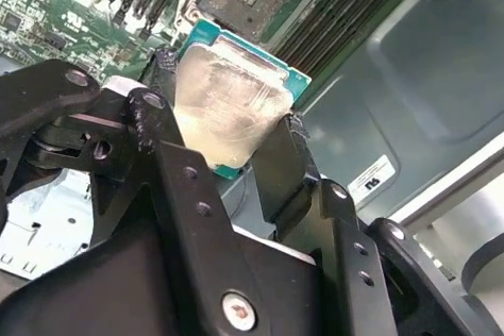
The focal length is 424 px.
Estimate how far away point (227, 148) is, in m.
0.16
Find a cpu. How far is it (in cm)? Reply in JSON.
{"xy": [228, 105], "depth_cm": 14.6}
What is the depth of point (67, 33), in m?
0.31
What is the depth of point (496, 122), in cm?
18.7
